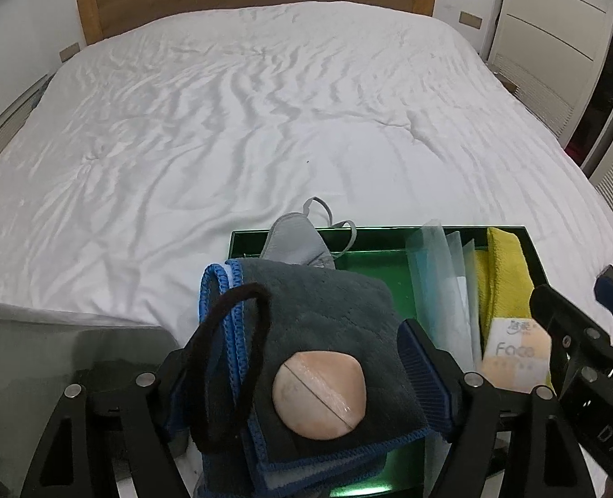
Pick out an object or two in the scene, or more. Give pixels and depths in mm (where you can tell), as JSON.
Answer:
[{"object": "black hair tie", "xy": [224, 352]}, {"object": "round peach powder puff", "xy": [321, 393], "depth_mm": 122}, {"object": "grey face mask", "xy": [296, 242]}]

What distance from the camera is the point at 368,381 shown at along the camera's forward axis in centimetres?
13.2

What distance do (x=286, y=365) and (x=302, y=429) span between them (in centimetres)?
3.4

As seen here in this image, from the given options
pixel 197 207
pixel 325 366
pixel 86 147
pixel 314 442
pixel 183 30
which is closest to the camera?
pixel 314 442

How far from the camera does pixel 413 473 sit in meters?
0.132

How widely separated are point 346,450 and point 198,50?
2.808 feet

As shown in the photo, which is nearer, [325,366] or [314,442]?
[314,442]

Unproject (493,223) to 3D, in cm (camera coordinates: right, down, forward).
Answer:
(20.5, -2.8, 25.4)

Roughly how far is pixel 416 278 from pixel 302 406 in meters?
0.141

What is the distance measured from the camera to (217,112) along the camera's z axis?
367 millimetres

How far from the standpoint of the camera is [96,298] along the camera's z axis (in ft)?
0.656

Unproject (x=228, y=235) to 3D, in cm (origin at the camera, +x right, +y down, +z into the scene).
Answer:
(-7.0, -1.2, 24.1)

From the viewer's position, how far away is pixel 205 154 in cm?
30.8

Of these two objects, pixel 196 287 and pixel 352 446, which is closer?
pixel 352 446

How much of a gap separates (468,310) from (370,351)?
69 mm

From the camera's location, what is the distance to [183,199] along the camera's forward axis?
26.7 centimetres

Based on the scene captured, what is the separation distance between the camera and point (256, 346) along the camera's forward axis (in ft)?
0.390

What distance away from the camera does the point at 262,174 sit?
28.6 cm
